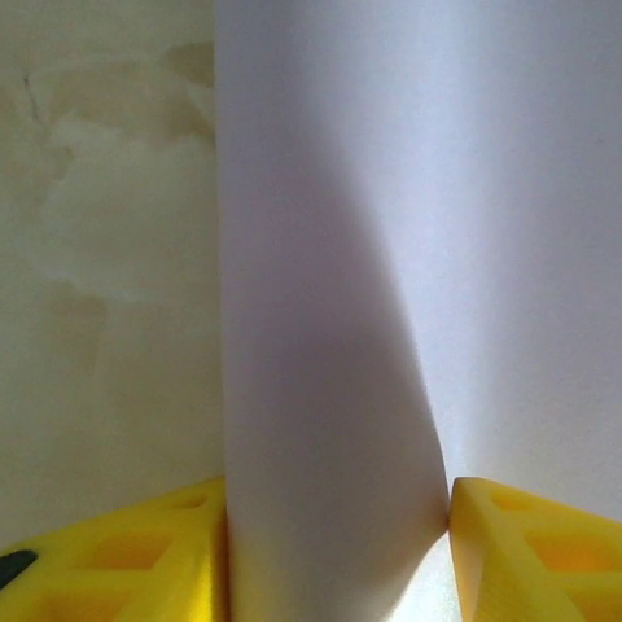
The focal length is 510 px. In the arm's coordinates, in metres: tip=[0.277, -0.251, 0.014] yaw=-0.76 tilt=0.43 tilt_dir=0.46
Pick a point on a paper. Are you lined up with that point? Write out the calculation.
Paper: at (449, 171)
Spot straight below the gripper: (350, 501)
Offset right in the picture ≈ 0.016 m
Offset up in the picture ≈ 0.060 m
Picture right, in the arm's axes = (cos(yaw), sin(yaw)) = (cos(-0.76), sin(-0.76)) = (0.725, -0.689)
Picture up, in the arm's axes = (-sin(yaw), cos(yaw)) = (0.689, 0.725)
Move = offset right · picture right + offset up · picture up = 0.016 · (0.725, -0.689) + 0.060 · (0.689, 0.725) = (0.053, 0.032) m
Target = tip + move = (0.277, -0.251) + (0.053, 0.032) = (0.330, -0.219) m
Length of the move = √(0.053² + 0.032²) = 0.062 m
Lined up (within 0.02 m)? 0.062 ≥ 0.02, so no
